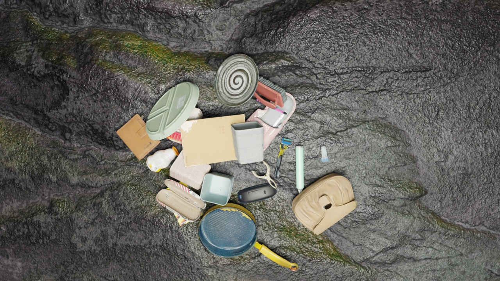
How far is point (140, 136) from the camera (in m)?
1.240
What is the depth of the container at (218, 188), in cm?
119.0
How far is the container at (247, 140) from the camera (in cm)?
113.4
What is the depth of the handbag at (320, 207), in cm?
115.7
